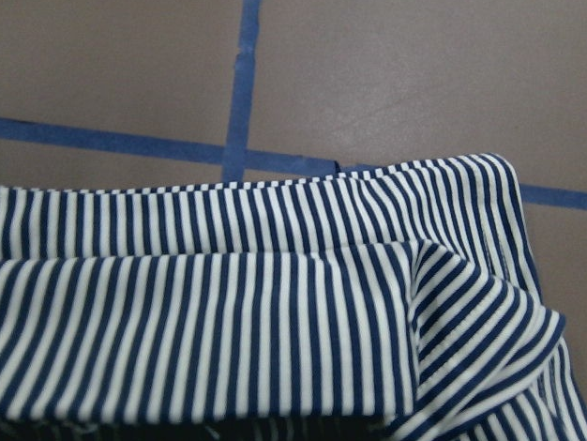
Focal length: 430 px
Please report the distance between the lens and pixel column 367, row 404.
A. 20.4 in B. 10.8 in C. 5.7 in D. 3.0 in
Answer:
C. 5.7 in
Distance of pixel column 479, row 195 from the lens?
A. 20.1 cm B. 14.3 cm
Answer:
A. 20.1 cm
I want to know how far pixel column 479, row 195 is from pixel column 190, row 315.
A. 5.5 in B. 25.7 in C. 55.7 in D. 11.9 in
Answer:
A. 5.5 in
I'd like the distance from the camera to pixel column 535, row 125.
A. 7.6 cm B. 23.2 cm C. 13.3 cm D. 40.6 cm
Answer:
B. 23.2 cm
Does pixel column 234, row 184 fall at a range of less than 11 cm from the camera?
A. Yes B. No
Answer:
B. No
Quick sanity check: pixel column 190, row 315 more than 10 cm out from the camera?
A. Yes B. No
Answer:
A. Yes
